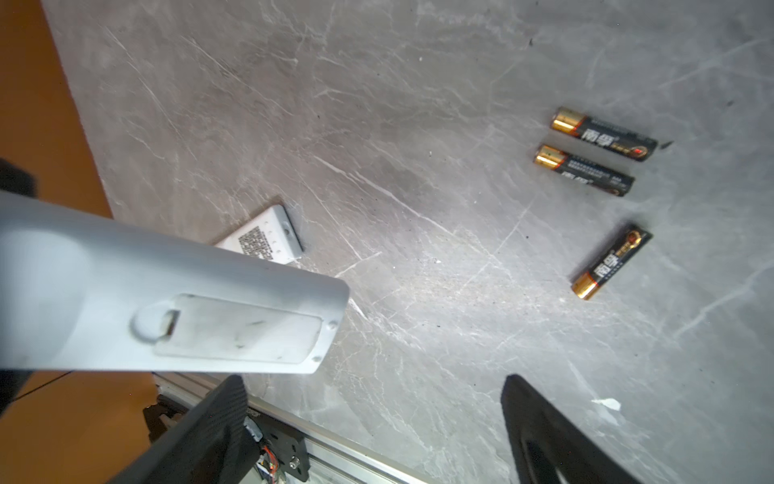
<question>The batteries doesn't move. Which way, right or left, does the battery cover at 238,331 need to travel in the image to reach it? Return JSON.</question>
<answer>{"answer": "right"}</answer>
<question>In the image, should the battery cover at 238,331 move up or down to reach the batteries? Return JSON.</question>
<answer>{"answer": "up"}</answer>
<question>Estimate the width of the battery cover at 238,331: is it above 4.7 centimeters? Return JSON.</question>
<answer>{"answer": false}</answer>
